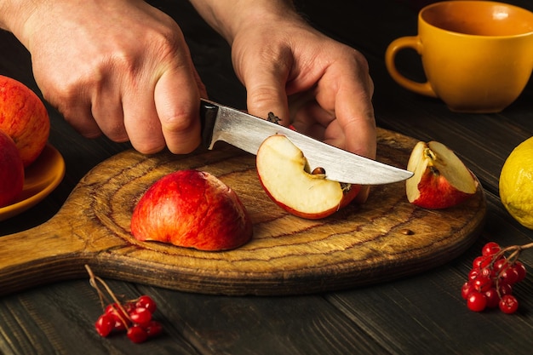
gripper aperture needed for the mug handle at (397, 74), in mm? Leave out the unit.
29
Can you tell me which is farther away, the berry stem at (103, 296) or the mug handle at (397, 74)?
mug handle
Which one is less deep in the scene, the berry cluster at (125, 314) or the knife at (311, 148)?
berry cluster
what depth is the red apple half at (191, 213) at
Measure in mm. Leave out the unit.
727
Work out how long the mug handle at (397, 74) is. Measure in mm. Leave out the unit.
47
